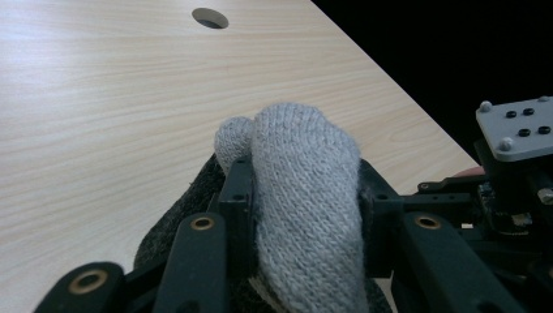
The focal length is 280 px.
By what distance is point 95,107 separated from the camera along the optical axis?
234mm

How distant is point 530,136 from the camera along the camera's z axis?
134 mm

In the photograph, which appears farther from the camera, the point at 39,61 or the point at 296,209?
the point at 39,61

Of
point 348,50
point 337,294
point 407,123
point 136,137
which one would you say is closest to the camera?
point 337,294

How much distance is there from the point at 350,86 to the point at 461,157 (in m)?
0.19

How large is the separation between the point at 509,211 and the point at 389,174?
17.4 cm

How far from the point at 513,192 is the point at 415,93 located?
489 millimetres

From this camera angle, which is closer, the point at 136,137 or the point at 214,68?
the point at 136,137

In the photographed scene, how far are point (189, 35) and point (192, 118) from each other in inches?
5.31

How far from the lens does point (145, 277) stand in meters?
0.07

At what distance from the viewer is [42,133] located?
0.673ft

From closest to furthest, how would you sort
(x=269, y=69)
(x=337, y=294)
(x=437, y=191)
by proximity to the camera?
1. (x=337, y=294)
2. (x=437, y=191)
3. (x=269, y=69)

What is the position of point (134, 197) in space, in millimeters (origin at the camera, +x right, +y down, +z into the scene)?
(-102, 30, 204)

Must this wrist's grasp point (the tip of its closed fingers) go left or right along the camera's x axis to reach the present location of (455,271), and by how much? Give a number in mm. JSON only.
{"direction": "right", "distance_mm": 25}

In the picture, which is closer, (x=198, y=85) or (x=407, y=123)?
(x=198, y=85)

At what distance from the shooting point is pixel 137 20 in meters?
0.32

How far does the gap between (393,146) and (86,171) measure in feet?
1.06

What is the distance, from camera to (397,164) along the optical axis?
0.34 meters

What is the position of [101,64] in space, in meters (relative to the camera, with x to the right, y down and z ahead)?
(-0.165, -0.086, 0.264)

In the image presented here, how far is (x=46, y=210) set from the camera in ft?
0.58

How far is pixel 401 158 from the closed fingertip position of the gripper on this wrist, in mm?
277

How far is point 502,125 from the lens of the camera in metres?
0.14

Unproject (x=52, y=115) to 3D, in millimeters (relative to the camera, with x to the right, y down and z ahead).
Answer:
(-173, -32, 217)

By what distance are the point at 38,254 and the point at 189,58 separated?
0.23 m

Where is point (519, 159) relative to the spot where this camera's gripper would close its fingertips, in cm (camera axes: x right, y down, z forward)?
(11.1, -0.6, 2.5)

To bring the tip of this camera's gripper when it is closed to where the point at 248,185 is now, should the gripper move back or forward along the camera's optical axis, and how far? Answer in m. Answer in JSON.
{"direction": "back", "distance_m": 0.030}

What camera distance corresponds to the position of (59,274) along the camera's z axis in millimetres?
162
